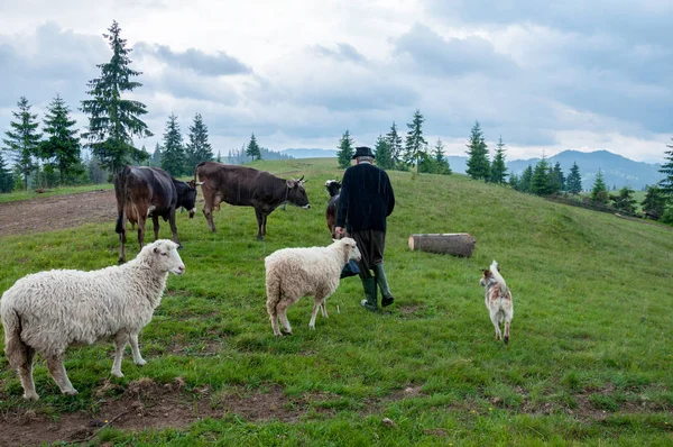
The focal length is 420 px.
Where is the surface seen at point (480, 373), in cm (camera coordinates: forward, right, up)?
(670, 230, -238)

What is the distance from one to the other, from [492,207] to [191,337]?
2481 centimetres

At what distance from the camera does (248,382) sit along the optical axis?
591cm

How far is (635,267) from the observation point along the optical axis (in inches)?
806

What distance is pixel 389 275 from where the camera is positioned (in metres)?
12.6

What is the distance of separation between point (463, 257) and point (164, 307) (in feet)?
39.0

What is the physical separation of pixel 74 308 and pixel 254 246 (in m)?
9.20

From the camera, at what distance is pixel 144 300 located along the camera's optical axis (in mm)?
6281

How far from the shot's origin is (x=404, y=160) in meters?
63.3

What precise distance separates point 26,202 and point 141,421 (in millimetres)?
25085

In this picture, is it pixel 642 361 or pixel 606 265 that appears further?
pixel 606 265

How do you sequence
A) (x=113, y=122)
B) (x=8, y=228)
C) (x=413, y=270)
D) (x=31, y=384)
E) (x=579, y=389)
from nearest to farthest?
(x=31, y=384), (x=579, y=389), (x=413, y=270), (x=8, y=228), (x=113, y=122)

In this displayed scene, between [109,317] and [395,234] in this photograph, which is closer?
[109,317]

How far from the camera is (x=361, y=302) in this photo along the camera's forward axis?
963cm

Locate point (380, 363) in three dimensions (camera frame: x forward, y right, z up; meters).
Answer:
(6.73, 0.71, -2.23)

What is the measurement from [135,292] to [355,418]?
363cm

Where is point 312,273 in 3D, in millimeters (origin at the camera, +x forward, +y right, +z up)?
(7785, -446, -924)

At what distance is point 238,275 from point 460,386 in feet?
22.1

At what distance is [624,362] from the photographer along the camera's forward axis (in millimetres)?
7914

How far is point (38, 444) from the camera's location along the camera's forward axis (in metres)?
4.39

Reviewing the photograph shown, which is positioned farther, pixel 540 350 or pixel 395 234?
pixel 395 234

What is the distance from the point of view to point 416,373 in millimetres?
6512

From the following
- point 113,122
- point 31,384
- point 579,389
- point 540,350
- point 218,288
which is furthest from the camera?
point 113,122
